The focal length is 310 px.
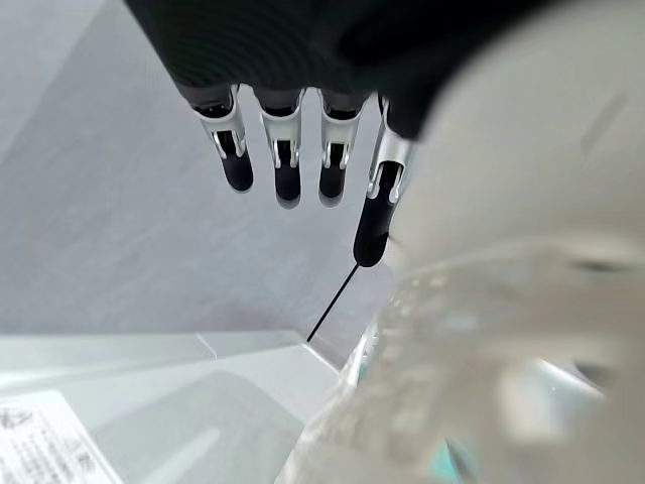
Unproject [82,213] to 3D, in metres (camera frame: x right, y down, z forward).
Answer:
(-0.569, -0.109, 0.722)

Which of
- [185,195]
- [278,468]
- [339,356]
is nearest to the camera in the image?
[278,468]

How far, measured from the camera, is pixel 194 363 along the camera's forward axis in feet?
0.780

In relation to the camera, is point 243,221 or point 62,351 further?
point 243,221

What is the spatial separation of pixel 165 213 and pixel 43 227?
32.8 centimetres

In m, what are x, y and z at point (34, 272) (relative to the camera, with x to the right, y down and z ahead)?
(-0.663, 0.027, 0.703)

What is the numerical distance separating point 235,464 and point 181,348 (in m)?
0.111

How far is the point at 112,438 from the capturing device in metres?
0.134

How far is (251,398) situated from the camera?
243mm

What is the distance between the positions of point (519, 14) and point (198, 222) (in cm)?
65.7

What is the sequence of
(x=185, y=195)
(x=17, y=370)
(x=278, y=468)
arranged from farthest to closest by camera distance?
(x=185, y=195), (x=278, y=468), (x=17, y=370)

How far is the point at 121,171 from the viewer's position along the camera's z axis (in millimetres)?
733

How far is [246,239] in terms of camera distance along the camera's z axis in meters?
0.612

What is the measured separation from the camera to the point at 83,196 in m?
0.736

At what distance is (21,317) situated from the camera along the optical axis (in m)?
0.677

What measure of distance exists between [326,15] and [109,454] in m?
0.166

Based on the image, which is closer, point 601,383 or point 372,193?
point 372,193

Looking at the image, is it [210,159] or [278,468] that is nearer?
[278,468]

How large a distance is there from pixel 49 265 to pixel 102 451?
785 mm

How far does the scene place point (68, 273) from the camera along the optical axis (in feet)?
2.234

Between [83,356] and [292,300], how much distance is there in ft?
1.294

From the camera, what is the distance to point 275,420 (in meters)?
0.237

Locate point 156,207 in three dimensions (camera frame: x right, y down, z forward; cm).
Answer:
(-37.5, -11.6, 68.2)
